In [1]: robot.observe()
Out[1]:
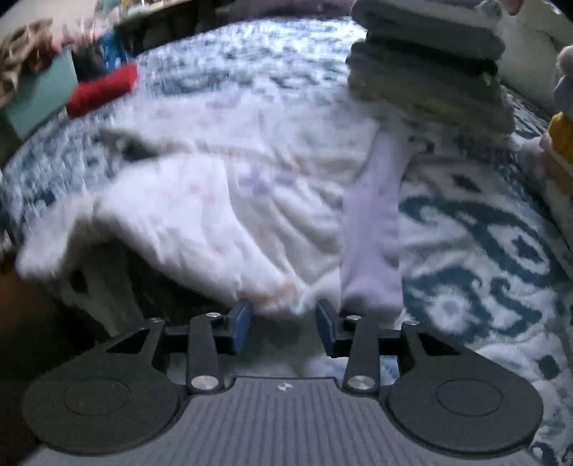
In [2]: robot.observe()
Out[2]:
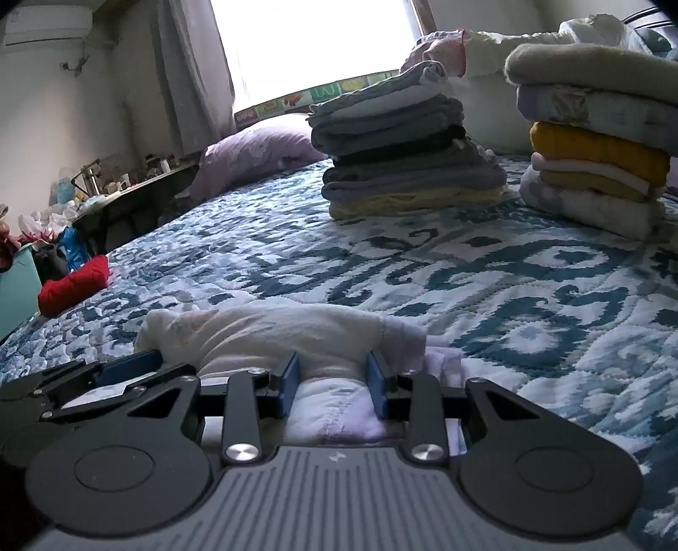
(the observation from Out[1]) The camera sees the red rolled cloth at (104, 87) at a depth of four hundred twenty-seven millimetres.
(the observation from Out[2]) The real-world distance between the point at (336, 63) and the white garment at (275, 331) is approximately one thousand eight hundred forty-five millimetres.
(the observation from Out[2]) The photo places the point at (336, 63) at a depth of one thousand four hundred seventy-one millimetres.
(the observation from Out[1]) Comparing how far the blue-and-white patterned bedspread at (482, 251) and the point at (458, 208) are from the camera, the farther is the point at (458, 208).
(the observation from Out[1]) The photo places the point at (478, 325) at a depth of one hundred fifty-seven millimetres.
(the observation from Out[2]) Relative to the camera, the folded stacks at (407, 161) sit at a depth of four hundred thirty-three millimetres.
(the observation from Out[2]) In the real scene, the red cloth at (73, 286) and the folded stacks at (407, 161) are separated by six hundred sixty millimetres, point to point.
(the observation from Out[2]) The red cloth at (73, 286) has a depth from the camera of four hundred seventy-two millimetres.
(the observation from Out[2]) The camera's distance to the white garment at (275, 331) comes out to one hundred fifty-one millimetres.
